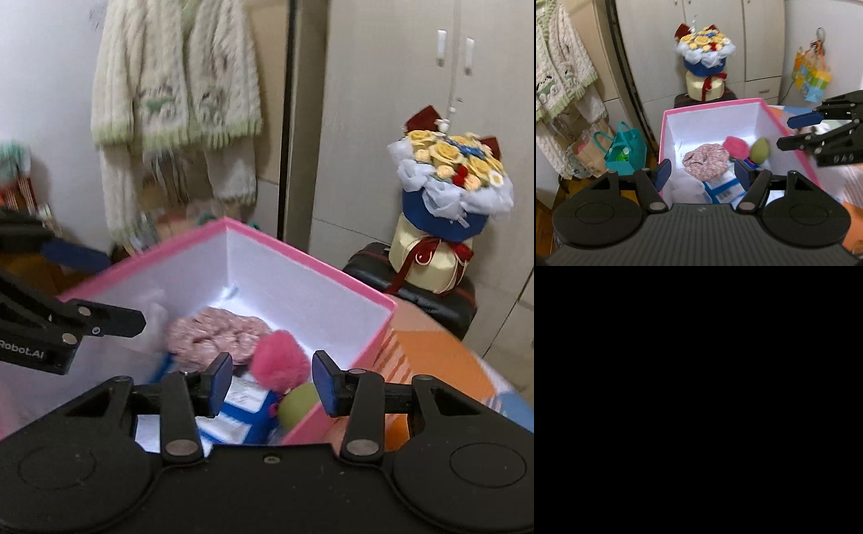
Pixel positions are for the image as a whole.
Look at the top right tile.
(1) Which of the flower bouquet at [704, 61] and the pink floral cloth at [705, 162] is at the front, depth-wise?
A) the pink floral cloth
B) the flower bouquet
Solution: A)
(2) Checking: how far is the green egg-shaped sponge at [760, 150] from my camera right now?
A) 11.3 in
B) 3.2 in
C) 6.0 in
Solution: A)
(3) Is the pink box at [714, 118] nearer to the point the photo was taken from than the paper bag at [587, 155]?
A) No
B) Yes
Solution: B)
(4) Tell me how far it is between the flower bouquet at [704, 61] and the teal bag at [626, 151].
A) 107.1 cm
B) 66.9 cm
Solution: B)
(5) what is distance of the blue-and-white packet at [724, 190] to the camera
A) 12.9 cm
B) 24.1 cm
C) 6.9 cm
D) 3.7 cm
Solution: B)
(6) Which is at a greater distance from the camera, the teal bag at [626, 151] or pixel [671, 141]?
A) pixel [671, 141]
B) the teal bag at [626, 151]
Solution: B)
